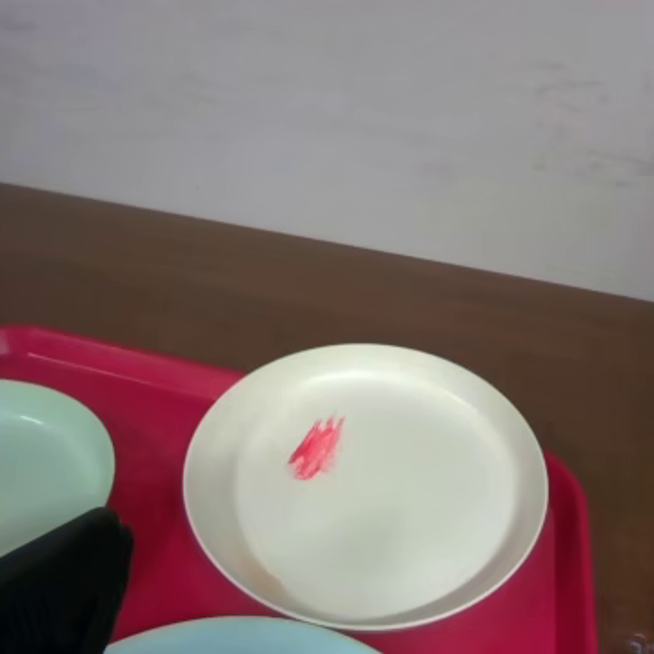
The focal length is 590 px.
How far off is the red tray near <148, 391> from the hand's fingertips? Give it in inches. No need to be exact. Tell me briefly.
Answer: 13 inches in a straight line.
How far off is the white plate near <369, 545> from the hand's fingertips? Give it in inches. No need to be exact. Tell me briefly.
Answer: 8 inches in a straight line.
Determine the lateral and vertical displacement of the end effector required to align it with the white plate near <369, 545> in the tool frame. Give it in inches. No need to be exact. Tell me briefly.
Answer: You'd move 1 inch to the left and 6 inches down.
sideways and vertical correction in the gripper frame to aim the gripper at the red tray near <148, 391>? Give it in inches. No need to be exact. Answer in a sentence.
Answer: It's 7 inches left and 5 inches down in the gripper's frame.
